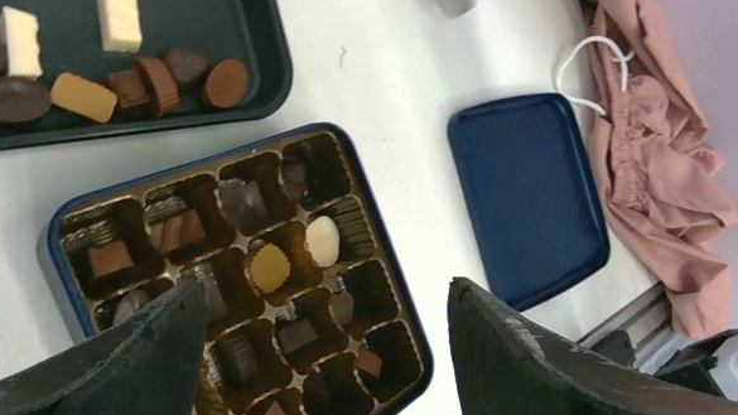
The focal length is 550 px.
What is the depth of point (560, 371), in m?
0.083
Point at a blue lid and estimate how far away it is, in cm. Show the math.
Position in the image: (515, 136)
Edge pixels: (505, 99), (557, 292)
Apparent size = √((557 − 505)² + (292 − 99)²) = 200 px
Actual size ≈ 19.3 cm
Distance from the camera = focal length × actual size ÷ apparent size = 550 × 19.3 ÷ 200 = 53.1 cm
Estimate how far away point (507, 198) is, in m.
0.504
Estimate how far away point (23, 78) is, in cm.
28.2
